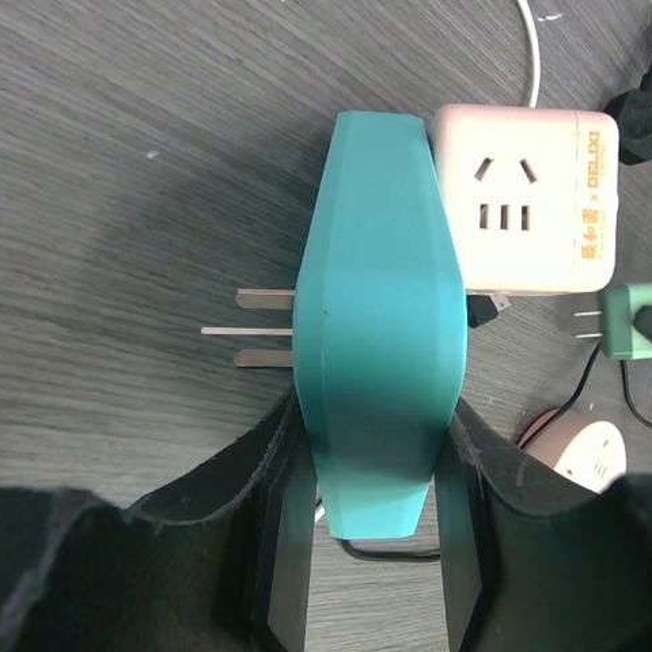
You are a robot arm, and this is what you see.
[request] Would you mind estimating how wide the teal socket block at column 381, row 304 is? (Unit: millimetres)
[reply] roughly 30 millimetres
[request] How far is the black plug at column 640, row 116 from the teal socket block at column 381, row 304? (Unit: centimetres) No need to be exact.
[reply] roughly 28 centimetres
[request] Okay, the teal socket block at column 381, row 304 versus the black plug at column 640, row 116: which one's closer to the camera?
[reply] the teal socket block
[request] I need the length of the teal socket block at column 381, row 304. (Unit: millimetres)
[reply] roughly 131 millimetres
